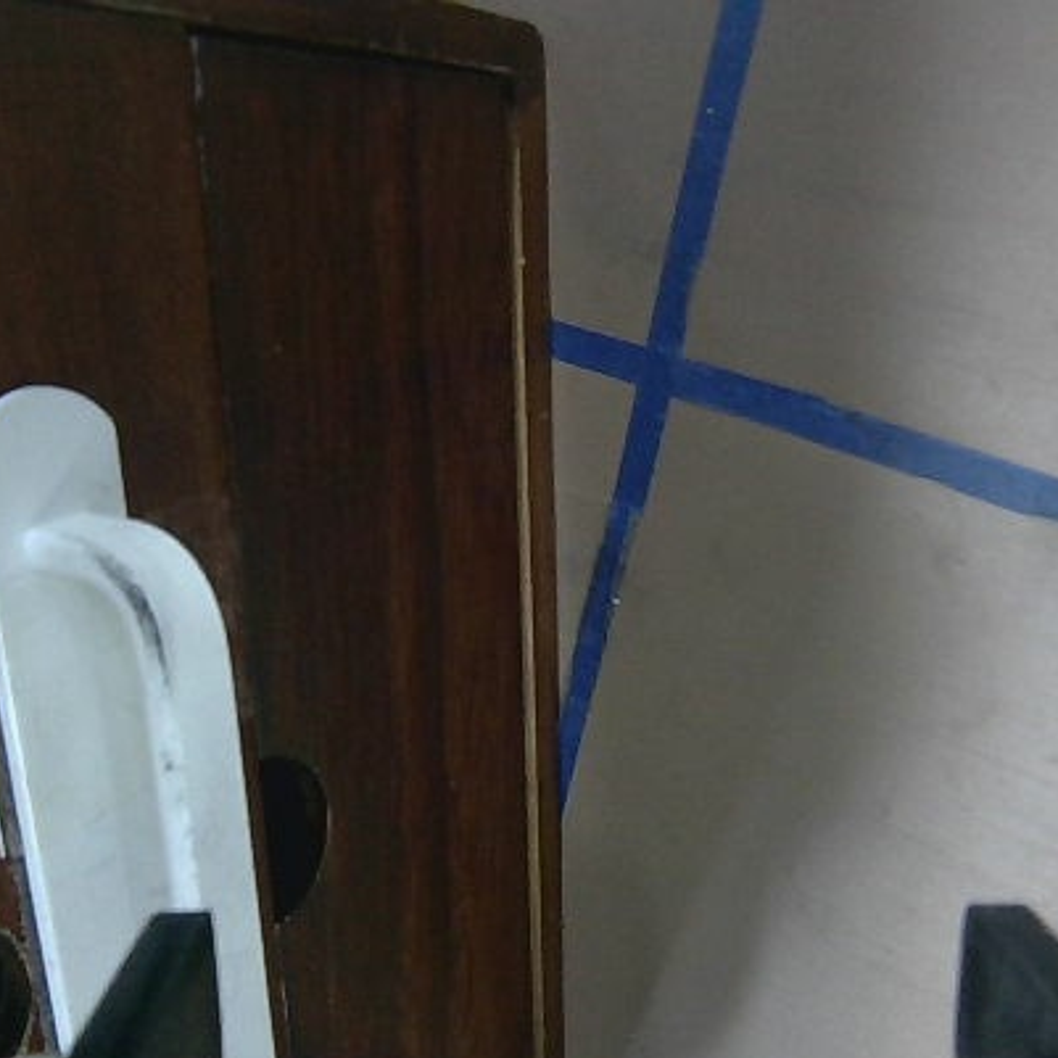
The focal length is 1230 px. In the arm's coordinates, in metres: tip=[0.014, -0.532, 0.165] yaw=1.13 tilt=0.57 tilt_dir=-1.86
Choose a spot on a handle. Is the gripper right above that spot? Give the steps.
Handle: at (106, 684)
Spot straight below the gripper: (922, 630)
Error right in the image ≈ -0.096 m
Error up in the image ≈ 0.016 m, ignoring height (the point only appears below the landing spot because of the viewpoint)
Image right, in the arm's axes = (cos(yaw), sin(yaw)) = (cos(1.13), sin(1.13)) = (0.427, 0.904)
Image up, in the arm's axes = (-sin(yaw), cos(yaw)) = (-0.904, 0.427)
Move = error right × image right + error up × image up = -0.096 × (0.427, 0.904) + 0.016 × (-0.904, 0.427) = (-0.055, -0.080) m
Goal = tip + move = (0.014, -0.532) + (-0.055, -0.080) = (-0.041, -0.612) m
Distance to move = √((-0.055)² + (-0.080)²) = 0.097 m
Lined up (within 0.02 m)? 0.097 ≥ 0.02, so no
